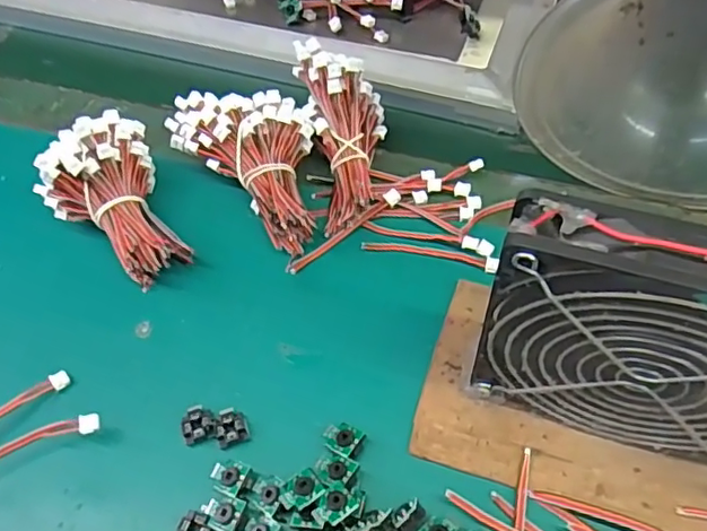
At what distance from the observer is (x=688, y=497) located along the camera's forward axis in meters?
0.270

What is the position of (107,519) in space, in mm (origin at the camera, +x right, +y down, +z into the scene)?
(-108, 112, 279)

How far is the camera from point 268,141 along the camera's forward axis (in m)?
0.361

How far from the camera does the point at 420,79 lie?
16.28 inches

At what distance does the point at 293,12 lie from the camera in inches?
18.75

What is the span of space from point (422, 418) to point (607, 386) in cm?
8.6

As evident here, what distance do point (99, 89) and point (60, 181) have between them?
13.6 centimetres

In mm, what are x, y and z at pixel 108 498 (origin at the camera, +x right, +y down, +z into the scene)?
(-110, 105, 285)

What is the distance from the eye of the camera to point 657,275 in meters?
0.192

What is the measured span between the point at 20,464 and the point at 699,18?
0.425 metres

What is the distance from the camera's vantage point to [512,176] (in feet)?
1.252

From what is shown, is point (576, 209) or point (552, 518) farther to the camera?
point (552, 518)

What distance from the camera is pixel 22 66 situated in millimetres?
471

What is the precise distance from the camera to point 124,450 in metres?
0.300

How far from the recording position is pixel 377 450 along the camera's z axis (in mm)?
288

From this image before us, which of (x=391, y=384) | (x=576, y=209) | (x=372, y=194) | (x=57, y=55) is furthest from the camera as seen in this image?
(x=57, y=55)

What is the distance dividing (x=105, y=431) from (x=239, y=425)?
6.7 cm

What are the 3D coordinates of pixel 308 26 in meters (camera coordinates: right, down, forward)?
(-0.034, -0.183, 0.486)

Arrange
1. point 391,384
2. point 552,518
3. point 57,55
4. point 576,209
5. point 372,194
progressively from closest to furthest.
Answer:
point 576,209, point 552,518, point 391,384, point 372,194, point 57,55

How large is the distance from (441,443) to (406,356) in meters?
0.048

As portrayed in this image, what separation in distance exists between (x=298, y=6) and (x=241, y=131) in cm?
16.7

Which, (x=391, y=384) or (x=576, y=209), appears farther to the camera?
(x=391, y=384)

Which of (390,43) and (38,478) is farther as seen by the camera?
(390,43)
